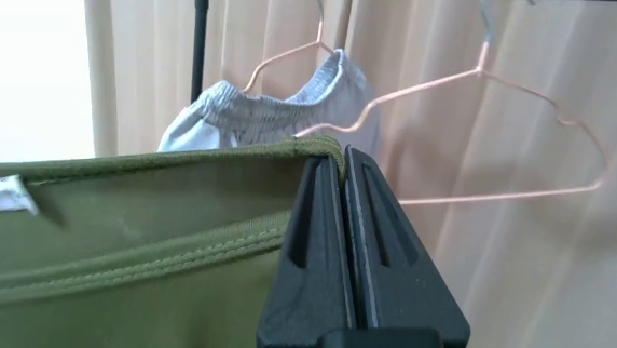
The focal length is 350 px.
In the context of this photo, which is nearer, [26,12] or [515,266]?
[515,266]

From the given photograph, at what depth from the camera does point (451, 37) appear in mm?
498

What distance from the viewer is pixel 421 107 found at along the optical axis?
0.551 metres

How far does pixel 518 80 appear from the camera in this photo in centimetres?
46.7

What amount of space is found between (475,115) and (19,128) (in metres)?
1.790

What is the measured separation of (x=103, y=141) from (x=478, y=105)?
3.639ft

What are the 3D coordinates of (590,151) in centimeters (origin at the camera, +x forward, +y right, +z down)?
(44.1, 36.5, -2.9)

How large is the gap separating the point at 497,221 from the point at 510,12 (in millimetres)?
296

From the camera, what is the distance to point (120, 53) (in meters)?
0.951

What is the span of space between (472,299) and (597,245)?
20.0 cm

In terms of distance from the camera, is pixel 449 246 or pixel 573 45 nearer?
pixel 573 45

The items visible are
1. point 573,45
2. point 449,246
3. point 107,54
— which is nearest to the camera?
point 573,45

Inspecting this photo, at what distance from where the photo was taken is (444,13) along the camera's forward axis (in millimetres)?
496

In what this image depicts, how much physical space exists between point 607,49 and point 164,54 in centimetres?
84.1

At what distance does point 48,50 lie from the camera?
46.68 inches

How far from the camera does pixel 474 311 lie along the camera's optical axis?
583mm

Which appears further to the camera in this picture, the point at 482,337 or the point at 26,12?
the point at 26,12

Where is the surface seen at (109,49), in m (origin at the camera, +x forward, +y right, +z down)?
(0.974, -0.554, -0.347)

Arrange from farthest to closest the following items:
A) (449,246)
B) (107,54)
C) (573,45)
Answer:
(107,54) → (449,246) → (573,45)

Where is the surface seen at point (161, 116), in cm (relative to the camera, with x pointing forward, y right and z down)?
(92.1, -38.5, -15.1)

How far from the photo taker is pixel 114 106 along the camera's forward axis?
40.89 inches

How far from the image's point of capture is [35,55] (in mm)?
1255

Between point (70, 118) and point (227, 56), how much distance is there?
2.670 ft
